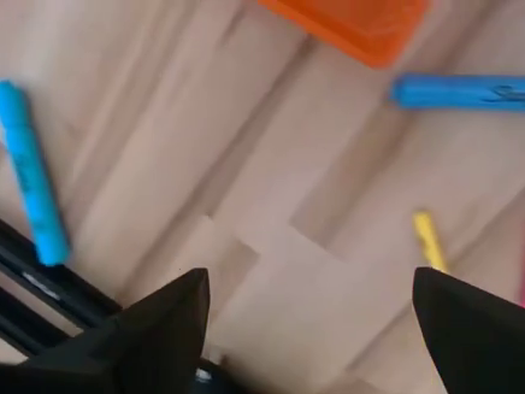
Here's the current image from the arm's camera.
How long would the cyan marker be if I held it up to a ruler? 0.122 meters
How far does the camera sit from the cyan marker? 0.250 meters
